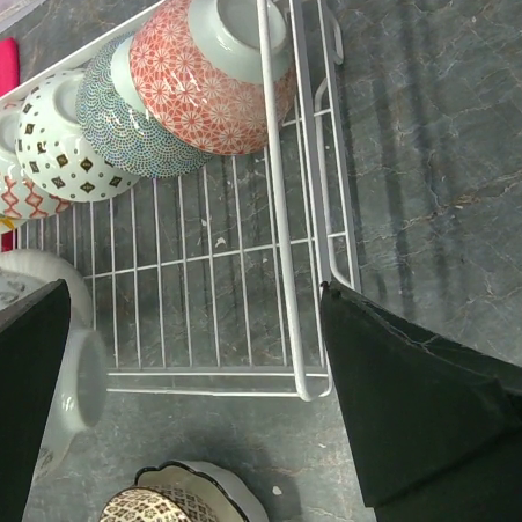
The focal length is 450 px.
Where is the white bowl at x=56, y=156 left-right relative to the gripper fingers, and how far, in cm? Left 11 centimeters.
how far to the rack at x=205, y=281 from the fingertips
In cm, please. ~25 centimeters.
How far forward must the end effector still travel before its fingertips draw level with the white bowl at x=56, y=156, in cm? ~19 centimeters.
